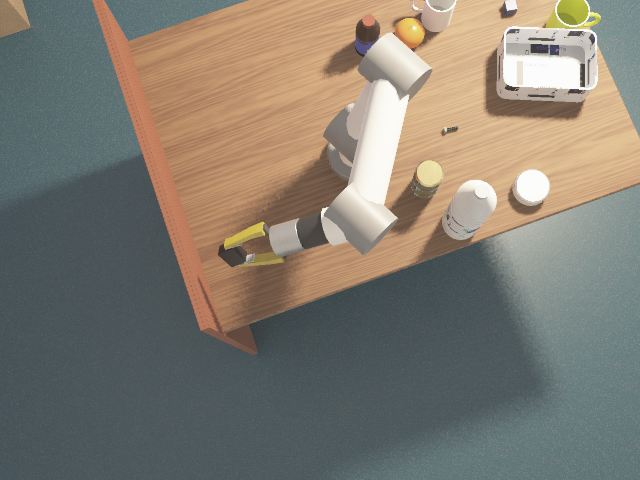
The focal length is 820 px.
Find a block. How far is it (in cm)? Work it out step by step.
Pixel: (232, 255)
Opposite edges: (218, 254), (246, 257)
Size in the image = √((246 − 218)² + (257 − 254)²) = 28 px
Real size ≈ 6.2 cm
Depth = focal length × real size ÷ size in the image = 820 × 6.2 ÷ 28 = 181.6 cm
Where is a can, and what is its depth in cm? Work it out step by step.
Pixel: (531, 187)
Opposite edges: (518, 200), (544, 174)
Size in the image = √((544 − 518)² + (200 − 174)²) = 37 px
Real size ≈ 9.0 cm
Depth = focal length × real size ÷ size in the image = 820 × 9.0 ÷ 37 = 199.5 cm
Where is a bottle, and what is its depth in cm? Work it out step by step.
Pixel: (469, 209)
Opposite edges: (452, 199), (484, 220)
Size in the image = √((484 − 452)² + (220 − 199)²) = 38 px
Real size ≈ 8.3 cm
Depth = focal length × real size ÷ size in the image = 820 × 8.3 ÷ 38 = 179.1 cm
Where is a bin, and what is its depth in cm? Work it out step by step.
Pixel: (546, 64)
Opposite edges: (497, 62), (596, 66)
Size in the image = √((596 − 497)² + (66 − 62)²) = 99 px
Real size ≈ 23.8 cm
Depth = focal length × real size ÷ size in the image = 820 × 23.8 ÷ 99 = 197.1 cm
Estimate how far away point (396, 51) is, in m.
1.650
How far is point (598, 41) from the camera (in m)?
2.960
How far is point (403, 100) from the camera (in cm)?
166.6
